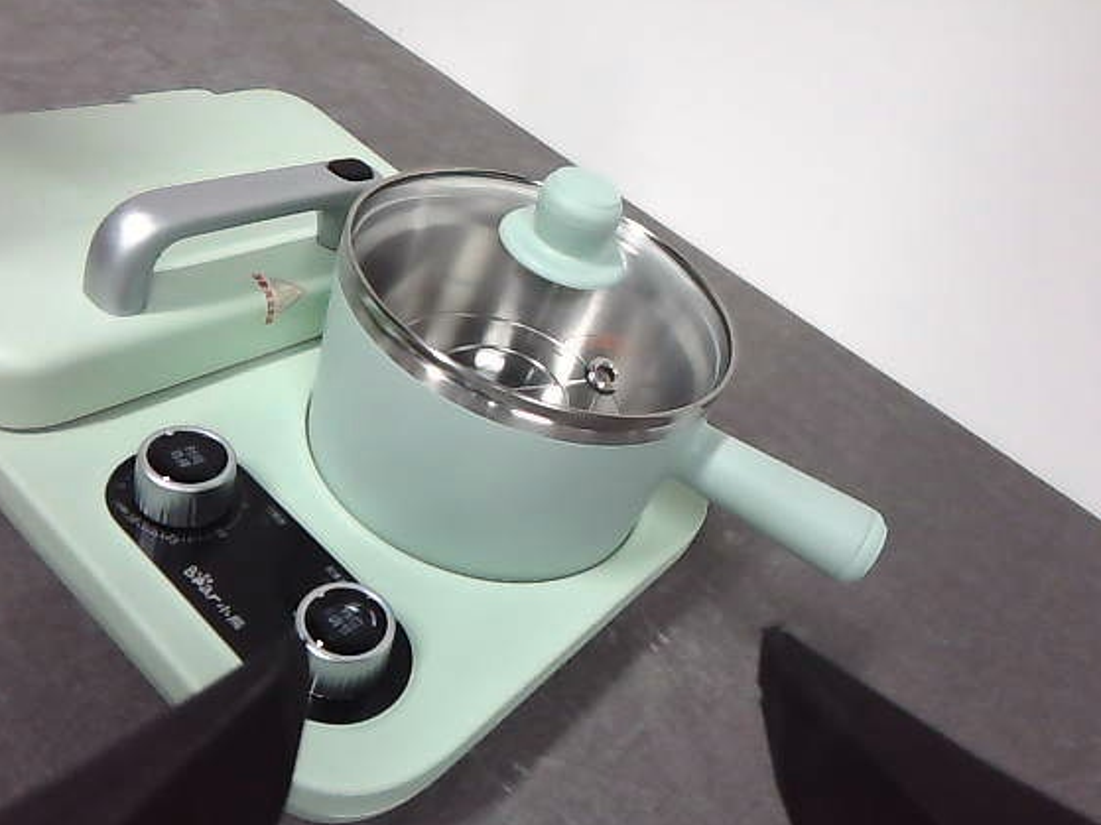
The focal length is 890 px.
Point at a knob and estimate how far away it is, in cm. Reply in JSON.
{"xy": [188, 465], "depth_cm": 31.3}
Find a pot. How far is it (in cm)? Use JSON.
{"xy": [463, 432], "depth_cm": 29.9}
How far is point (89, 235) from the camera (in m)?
0.367
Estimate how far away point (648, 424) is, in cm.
30.5
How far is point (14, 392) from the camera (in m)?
0.314
